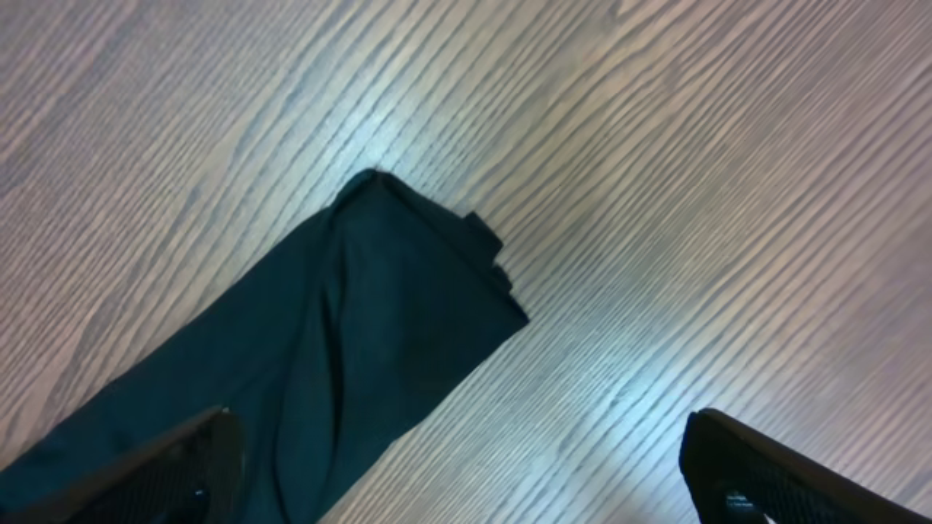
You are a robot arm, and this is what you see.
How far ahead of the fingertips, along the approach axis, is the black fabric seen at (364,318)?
Roughly 7.0 in.
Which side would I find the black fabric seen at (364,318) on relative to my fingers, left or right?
Should be left.
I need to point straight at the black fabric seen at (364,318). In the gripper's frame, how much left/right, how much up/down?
Shift 2.4 in left and 3.2 in down.
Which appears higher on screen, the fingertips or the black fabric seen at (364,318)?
In the photo, the black fabric seen at (364,318) appears higher than the fingertips.
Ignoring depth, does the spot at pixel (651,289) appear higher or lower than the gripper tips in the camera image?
In the camera image, the spot at pixel (651,289) appears higher than the gripper tips.
